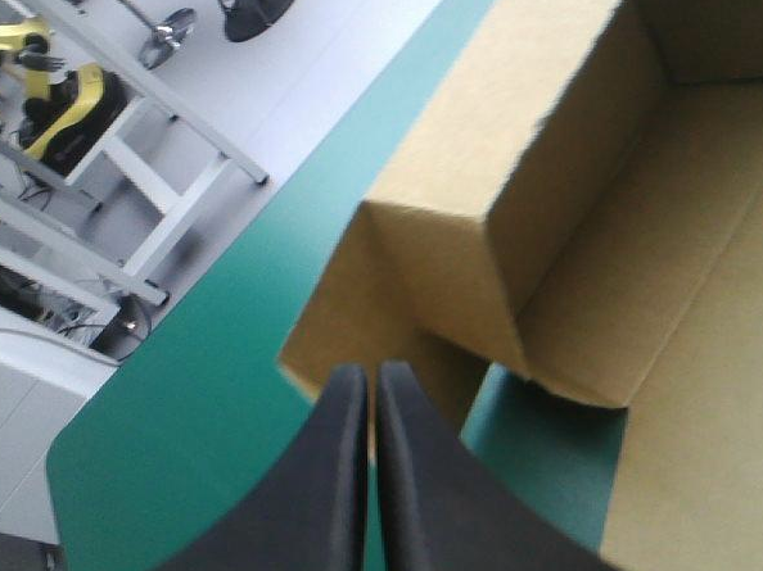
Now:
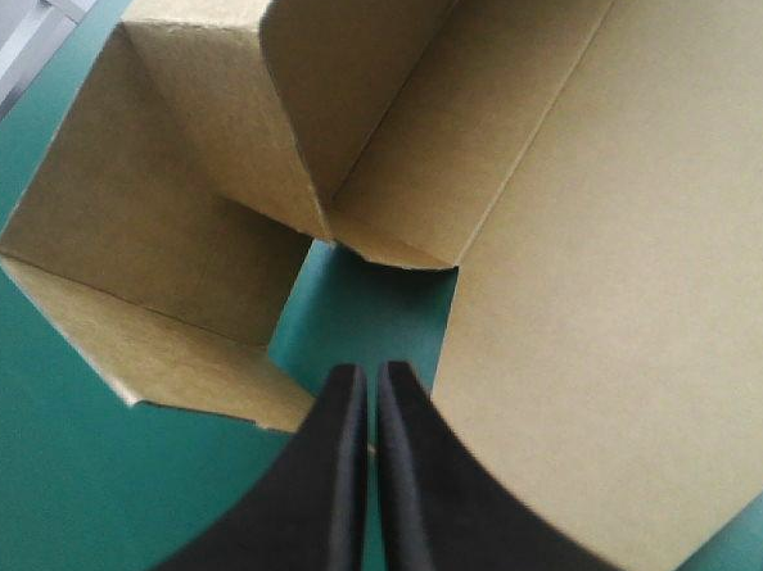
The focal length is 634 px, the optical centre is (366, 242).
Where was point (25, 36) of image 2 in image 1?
[206, 183]
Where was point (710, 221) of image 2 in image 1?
out of view
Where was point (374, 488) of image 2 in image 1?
on the gripper
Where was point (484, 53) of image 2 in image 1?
[645, 218]
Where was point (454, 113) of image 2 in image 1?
[617, 269]
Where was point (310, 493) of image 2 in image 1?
on the gripper
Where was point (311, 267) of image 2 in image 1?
[484, 398]
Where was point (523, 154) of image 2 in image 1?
[687, 309]
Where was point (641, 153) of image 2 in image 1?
out of view
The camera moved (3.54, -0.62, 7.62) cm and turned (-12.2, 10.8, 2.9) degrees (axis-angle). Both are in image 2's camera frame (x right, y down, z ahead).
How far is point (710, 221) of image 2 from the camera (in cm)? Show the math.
Match in image 1: out of view, so can't triangulate
Depth ~ 31.8 cm
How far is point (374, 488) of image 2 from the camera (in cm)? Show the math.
Match in image 1: it moves with the camera, so can't triangulate
Depth ~ 11.2 cm
